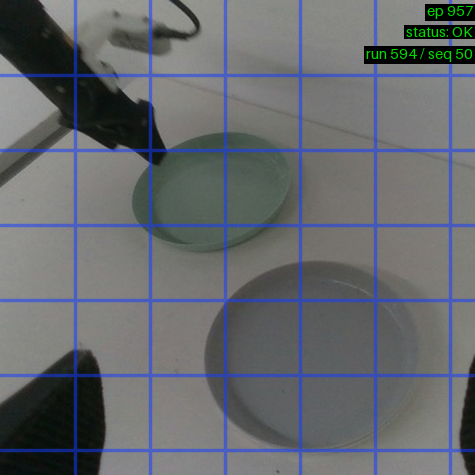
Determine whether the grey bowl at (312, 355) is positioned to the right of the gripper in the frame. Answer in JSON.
{"result": true}

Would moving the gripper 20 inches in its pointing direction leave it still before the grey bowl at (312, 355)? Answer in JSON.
{"result": false}

